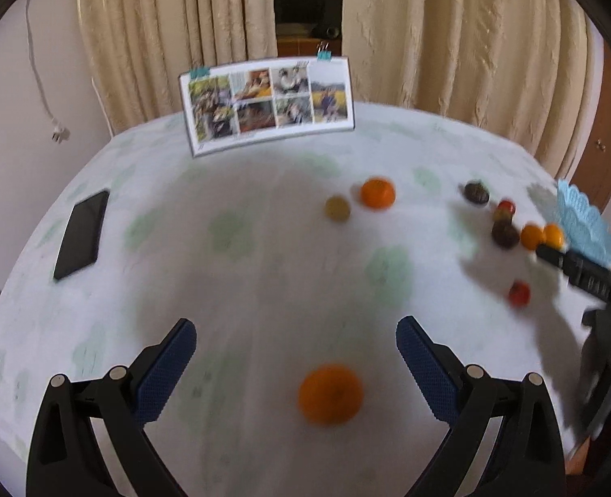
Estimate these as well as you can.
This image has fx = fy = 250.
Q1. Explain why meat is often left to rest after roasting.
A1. Resting helps the meat hold on to its juices when it is cut.

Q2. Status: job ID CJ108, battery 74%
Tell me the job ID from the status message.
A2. CJ108

Q3. Depth of the blurred orange at (331,394) from the viewer? Round it. Say it as you would aloud.
A3. five inches

Q4. Camera distance of the flat black phone at (82,234)? Round it. Say it as you would aloud.
A4. nine inches

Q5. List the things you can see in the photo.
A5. There are orange fruits, smaller round red, green and dark items, a black phone, a photo board, a light blue scalloped item, curtains, a covered table and gripper jaws.

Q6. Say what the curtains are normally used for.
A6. Covering a window to block light

Q7. If I'm looking through this camera, how far away is point (170,83)? Round it. Say it as you would aloud.
A7. twenty-two inches

Q8. What's the range from the camera to point (418,299)? Round it. Say it as you would aloud.
A8. eight inches

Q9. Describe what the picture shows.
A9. A gripper with two dark blue pads reaches over a pale table scattered with round fruits and other items, with beige curtains behind it.

